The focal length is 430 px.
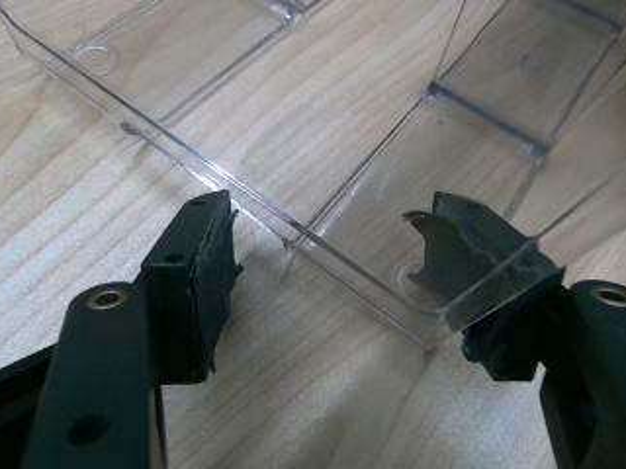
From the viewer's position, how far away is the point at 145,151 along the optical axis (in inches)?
4.87

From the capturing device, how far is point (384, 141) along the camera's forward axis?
134 millimetres

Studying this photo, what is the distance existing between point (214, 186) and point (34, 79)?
2.83 inches

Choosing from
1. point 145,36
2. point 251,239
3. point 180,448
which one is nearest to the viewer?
point 180,448

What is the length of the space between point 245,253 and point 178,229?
3.2cm

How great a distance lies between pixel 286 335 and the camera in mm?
103

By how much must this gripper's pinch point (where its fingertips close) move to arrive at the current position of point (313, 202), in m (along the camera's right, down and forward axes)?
(-0.007, -0.011, 0.009)

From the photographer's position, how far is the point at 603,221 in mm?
119

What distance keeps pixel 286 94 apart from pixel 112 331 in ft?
0.333

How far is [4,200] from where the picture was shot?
0.112 m

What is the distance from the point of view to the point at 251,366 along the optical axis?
0.098m

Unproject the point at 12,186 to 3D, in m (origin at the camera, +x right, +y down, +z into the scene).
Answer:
(-0.083, -0.013, 0.114)

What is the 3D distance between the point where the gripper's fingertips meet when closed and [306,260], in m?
0.010

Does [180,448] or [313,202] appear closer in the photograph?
[180,448]

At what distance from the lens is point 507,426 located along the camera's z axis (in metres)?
0.098

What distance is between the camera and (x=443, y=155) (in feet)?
0.437

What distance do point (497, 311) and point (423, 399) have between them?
38 mm

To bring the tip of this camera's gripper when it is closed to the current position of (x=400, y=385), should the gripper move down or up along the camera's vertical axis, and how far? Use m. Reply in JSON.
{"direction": "down", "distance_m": 0.033}

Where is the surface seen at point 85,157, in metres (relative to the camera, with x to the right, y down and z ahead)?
(-0.066, -0.022, 0.121)

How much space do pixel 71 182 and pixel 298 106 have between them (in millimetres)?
71

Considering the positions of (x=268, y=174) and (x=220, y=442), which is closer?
(x=220, y=442)

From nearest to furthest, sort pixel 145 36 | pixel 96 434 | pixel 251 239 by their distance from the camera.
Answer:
pixel 96 434 < pixel 251 239 < pixel 145 36

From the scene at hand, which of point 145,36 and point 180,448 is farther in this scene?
point 145,36

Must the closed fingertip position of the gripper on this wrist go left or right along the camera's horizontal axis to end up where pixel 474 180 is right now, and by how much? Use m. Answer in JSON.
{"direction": "right", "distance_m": 0.039}

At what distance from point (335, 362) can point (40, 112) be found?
0.114m

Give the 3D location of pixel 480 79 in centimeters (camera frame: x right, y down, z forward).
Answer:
(5.8, -5.4, 14.9)

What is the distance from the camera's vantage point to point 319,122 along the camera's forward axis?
13.5cm
